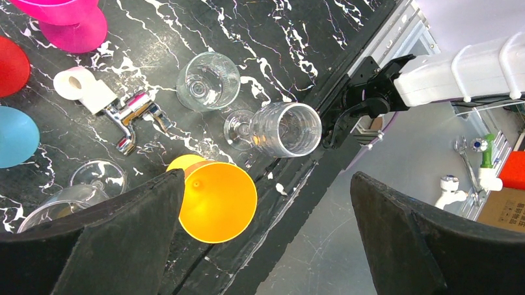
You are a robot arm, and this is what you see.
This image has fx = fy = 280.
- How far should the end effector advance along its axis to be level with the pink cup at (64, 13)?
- 0.157 m
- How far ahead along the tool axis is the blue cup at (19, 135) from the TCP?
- 0.141 m
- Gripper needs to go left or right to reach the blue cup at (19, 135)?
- left
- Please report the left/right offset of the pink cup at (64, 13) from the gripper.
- left: 0.177 m
